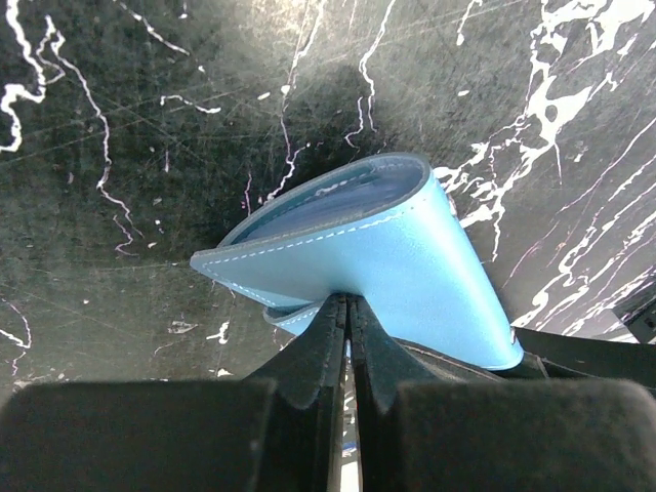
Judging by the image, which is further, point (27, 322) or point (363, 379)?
point (27, 322)

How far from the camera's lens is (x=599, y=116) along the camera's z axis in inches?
6.28

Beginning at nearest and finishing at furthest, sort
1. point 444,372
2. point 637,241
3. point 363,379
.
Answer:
point 363,379, point 444,372, point 637,241

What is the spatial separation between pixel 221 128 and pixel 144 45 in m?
0.025

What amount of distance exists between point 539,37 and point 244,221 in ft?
0.327

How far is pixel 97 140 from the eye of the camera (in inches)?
3.97

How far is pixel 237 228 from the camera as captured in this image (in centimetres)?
13.3

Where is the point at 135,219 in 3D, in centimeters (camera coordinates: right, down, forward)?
(-5.1, -0.7, 12.1)

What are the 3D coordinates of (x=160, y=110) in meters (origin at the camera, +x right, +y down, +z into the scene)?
(-0.037, -0.030, 0.100)

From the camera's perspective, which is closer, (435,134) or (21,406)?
(21,406)

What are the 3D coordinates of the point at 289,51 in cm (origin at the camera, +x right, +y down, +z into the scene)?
(-0.9, -4.4, 10.0)

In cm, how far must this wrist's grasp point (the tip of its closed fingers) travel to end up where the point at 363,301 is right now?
1.7

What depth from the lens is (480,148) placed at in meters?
0.149

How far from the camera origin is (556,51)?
0.128 meters

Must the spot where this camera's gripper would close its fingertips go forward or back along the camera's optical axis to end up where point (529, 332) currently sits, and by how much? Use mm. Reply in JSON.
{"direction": "forward", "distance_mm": 36}

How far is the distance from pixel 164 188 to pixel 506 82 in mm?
103

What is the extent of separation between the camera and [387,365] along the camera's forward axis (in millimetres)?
85

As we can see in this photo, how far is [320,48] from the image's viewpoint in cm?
10.2

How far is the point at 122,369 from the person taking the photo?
172 millimetres

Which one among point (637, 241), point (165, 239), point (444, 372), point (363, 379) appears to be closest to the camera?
point (363, 379)

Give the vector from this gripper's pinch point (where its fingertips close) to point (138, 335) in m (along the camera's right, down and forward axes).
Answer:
(-0.073, 0.013, 0.010)

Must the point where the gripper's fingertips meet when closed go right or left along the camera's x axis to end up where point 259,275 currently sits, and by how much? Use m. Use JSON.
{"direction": "left", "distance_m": 0.026}

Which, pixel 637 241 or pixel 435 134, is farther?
pixel 637 241

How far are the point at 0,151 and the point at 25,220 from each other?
20mm

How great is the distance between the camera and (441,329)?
0.153 meters

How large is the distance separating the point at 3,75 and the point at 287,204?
67 millimetres

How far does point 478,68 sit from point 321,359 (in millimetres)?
91
